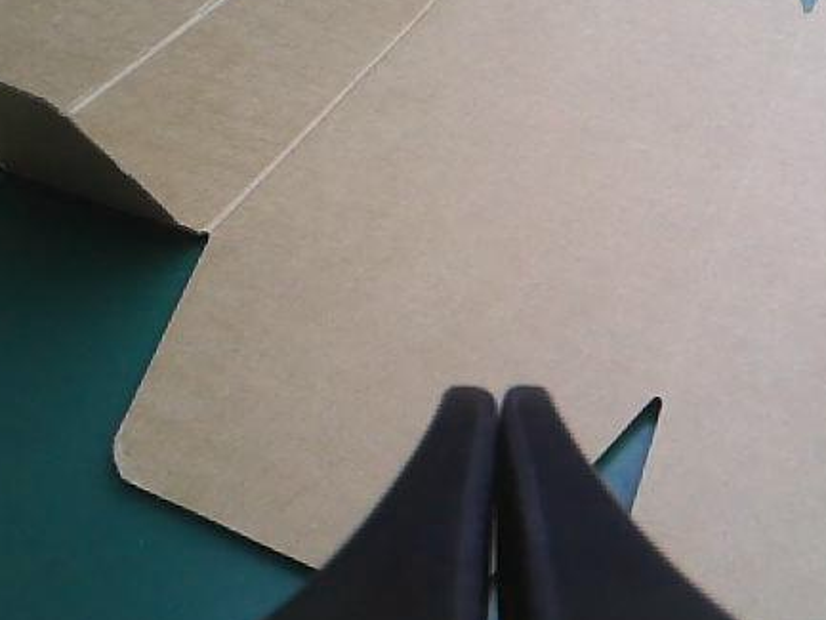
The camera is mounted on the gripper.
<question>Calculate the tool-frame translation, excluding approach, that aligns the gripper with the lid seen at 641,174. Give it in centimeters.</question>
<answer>Shift 6.4 cm to the right and 5.6 cm down.</answer>
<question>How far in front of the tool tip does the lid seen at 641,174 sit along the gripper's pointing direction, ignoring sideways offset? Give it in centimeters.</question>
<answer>27.6 cm along the approach axis.</answer>
